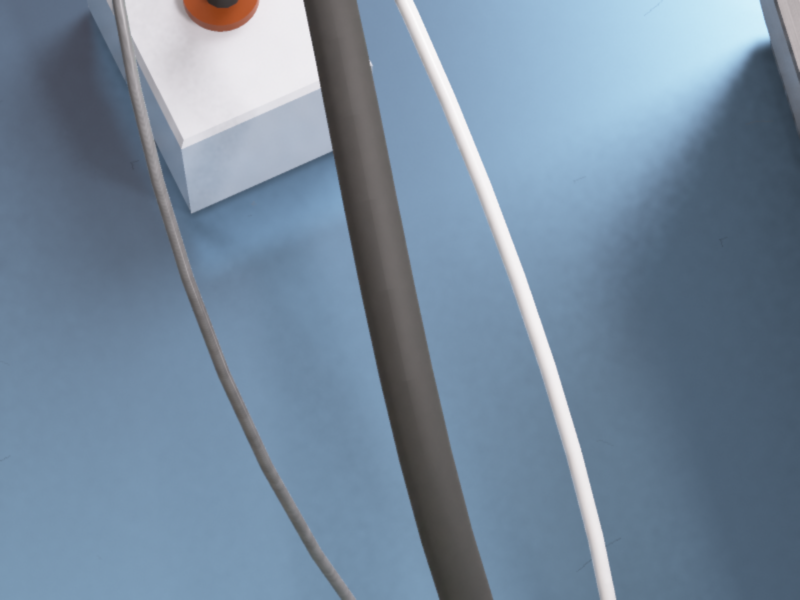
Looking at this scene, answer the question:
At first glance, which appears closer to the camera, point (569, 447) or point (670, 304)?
point (569, 447)

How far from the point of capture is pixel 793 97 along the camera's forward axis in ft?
3.215

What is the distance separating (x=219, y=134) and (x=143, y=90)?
4.2 centimetres

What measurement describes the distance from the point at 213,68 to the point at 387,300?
30.7 cm

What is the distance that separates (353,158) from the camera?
718mm

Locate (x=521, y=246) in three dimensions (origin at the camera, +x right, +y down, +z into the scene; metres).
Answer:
(0.043, -0.019, 1.048)

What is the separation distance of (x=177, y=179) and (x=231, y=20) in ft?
0.227

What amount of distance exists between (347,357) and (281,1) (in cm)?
12.6

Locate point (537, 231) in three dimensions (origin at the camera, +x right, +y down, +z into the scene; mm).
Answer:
(49, -24, 1050)

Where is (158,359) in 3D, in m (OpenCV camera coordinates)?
(-0.084, 0.021, 1.033)

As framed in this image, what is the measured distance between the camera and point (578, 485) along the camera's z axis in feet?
3.010

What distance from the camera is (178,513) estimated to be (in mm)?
1013

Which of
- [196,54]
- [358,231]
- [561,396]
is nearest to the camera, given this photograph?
[358,231]

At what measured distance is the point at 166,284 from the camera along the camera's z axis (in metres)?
1.042

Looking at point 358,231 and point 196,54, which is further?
point 196,54

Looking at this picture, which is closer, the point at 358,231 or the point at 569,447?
the point at 358,231

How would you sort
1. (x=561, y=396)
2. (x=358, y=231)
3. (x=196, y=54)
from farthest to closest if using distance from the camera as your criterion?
(x=196, y=54), (x=561, y=396), (x=358, y=231)

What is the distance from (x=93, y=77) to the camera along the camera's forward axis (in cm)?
107.0

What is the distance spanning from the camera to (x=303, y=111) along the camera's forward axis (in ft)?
3.332

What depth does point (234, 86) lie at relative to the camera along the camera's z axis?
100.2 cm

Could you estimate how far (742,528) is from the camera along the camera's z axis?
3.322 feet

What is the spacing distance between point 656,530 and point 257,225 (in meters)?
0.178

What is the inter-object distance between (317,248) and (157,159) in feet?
0.883
